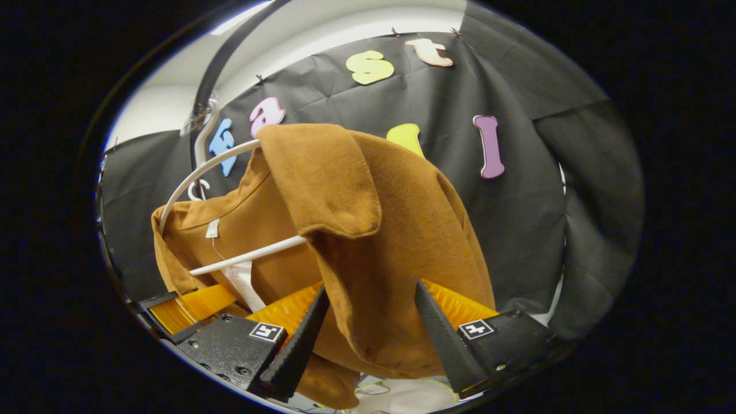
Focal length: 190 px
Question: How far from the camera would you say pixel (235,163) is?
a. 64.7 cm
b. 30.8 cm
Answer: a

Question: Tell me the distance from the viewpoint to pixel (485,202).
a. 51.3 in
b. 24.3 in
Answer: b

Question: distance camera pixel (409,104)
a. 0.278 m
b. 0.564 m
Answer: b

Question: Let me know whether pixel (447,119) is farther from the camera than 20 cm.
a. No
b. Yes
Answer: b

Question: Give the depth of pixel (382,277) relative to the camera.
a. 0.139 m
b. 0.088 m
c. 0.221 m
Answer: a

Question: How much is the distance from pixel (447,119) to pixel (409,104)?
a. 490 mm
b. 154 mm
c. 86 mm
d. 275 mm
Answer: b

